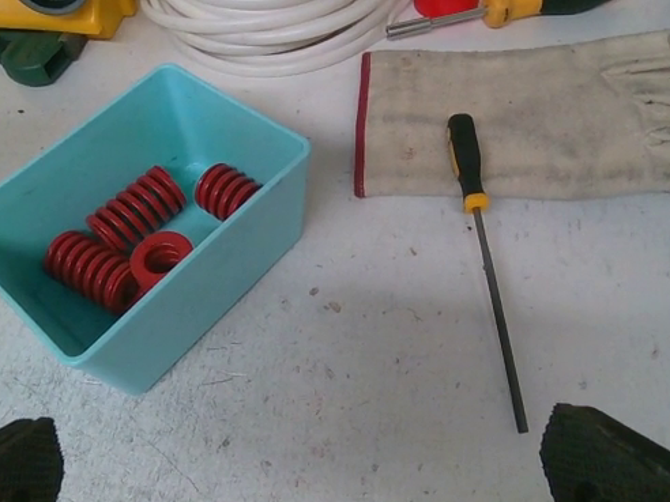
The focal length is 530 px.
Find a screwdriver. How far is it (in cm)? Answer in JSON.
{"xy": [463, 146], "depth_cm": 29.4}
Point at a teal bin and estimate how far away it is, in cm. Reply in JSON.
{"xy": [173, 121], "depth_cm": 31.3}
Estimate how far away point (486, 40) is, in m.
0.385
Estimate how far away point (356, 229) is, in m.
0.306
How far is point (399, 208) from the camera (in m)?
0.312
